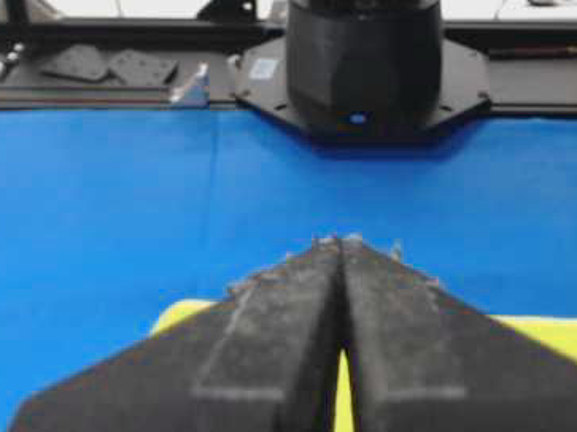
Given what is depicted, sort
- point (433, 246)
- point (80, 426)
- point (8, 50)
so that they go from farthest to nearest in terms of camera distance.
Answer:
point (8, 50) > point (433, 246) > point (80, 426)

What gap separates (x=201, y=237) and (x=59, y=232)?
94 millimetres

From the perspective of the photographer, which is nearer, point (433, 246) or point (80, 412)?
point (80, 412)

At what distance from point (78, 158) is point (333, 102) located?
0.649 ft

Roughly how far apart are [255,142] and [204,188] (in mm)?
80

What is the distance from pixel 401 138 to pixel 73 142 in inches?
9.97

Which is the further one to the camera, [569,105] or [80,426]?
[569,105]

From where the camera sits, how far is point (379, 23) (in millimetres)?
758

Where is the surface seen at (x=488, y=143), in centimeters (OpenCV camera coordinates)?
(16.0, -5.8, 81.8)

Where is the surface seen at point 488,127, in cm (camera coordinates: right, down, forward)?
(16.5, -7.3, 84.3)

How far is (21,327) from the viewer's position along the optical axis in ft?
2.011

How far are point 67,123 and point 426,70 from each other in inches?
11.38

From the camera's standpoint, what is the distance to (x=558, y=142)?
2.698ft

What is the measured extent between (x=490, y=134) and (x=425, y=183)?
10.2 cm

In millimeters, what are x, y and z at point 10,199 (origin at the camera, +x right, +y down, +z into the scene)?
(-194, -12, 738)

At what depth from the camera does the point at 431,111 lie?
81.4 centimetres

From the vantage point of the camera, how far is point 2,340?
0.603 metres

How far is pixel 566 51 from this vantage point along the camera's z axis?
38.11 inches

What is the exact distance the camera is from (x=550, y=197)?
746 mm

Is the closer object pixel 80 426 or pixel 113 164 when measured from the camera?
pixel 80 426

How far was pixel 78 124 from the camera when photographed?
84.0 centimetres

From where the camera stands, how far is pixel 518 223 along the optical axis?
715 mm

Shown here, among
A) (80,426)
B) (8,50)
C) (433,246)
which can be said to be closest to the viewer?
(80,426)
